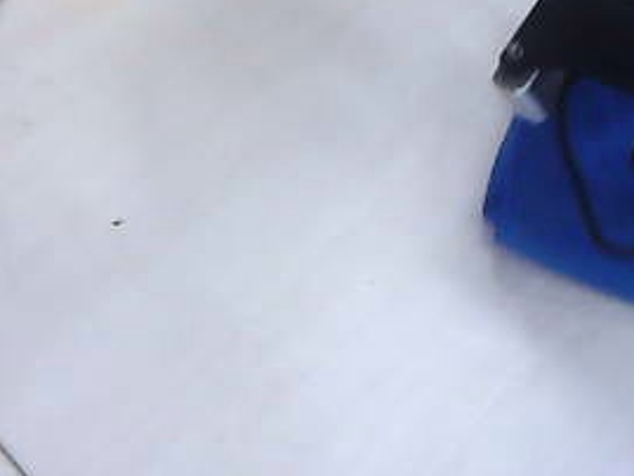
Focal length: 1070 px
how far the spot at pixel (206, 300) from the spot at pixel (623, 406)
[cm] approximately 19 cm
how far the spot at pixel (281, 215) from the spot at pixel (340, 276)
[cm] approximately 4 cm
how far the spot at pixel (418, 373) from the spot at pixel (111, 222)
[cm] approximately 16 cm
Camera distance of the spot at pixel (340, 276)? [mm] approximately 496 mm
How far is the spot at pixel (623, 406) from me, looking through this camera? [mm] approximately 468 mm
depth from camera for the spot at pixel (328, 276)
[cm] approximately 50 cm
